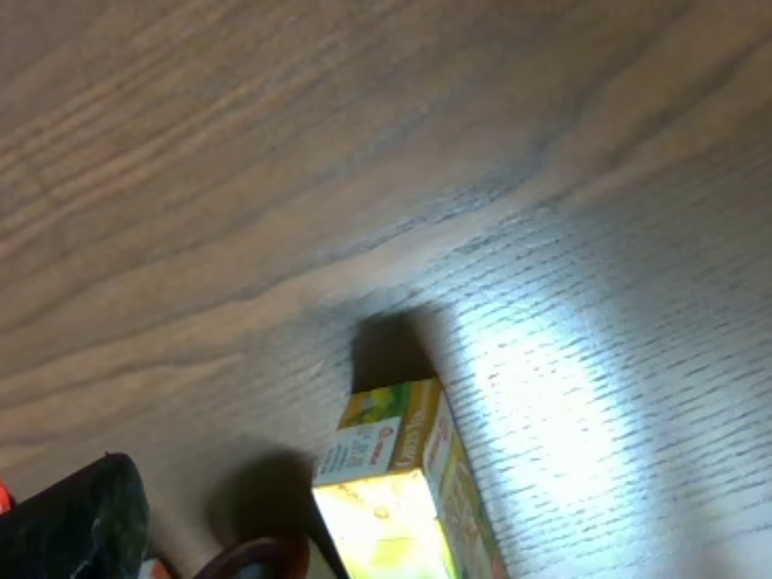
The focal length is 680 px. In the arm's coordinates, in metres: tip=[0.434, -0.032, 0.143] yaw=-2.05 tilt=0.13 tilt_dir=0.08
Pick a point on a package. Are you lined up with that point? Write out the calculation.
Package: at (396, 486)
Spot straight below the gripper: (501, 220)
Offset right in the image ≈ -0.031 m
Offset up in the image ≈ -0.075 m
Image right, in the arm's axes = (cos(yaw), sin(yaw)) = (cos(-2.05), sin(-2.05)) = (-0.461, -0.887)
Image up, in the arm's axes = (-sin(yaw), cos(yaw)) = (0.887, -0.461)
Move = offset right × image right + offset up × image up = -0.031 × (-0.461, -0.887) + (-0.075) × (0.887, -0.461) = (-0.052, 0.062) m
Goal = tip + move = (0.434, -0.032) + (-0.052, 0.062) = (0.382, 0.030) m
Length of the move = √((-0.052)² + 0.062²) = 0.081 m
Lined up (within 0.02 m)? 0.081 ≥ 0.02, so no
